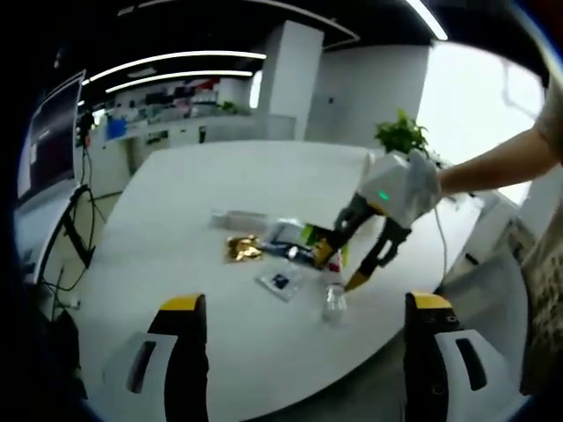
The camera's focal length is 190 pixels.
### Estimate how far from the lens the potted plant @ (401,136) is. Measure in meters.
Maybe 0.891 meters.

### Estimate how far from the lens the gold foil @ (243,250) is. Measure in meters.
Maybe 0.310 meters.

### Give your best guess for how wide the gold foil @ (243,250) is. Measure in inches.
I'd estimate 2.2 inches.

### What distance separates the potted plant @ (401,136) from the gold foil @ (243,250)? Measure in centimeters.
I get 103.6 centimeters.

